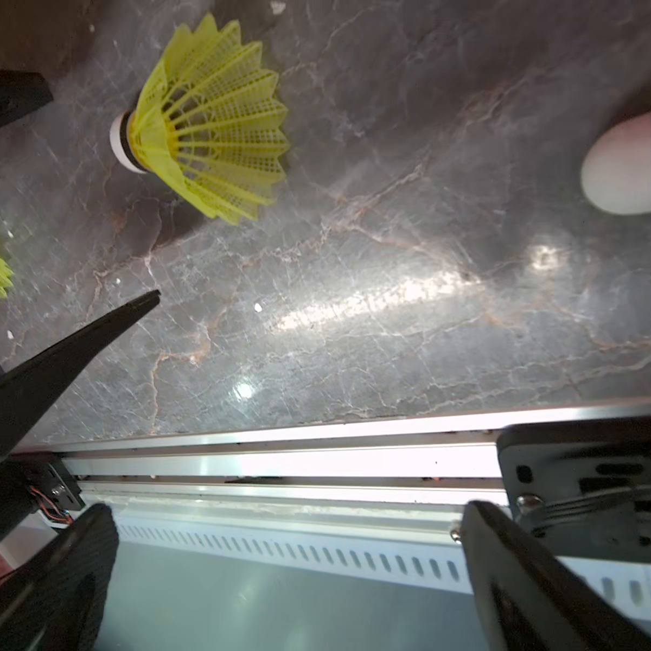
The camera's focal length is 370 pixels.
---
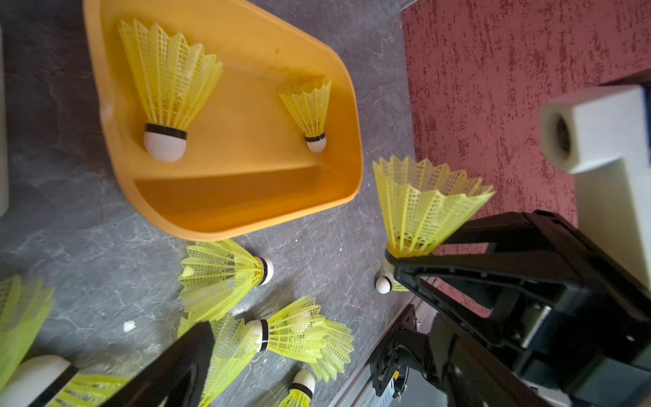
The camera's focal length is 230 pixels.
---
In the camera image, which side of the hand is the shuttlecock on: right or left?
left
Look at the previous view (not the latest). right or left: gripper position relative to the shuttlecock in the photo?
right
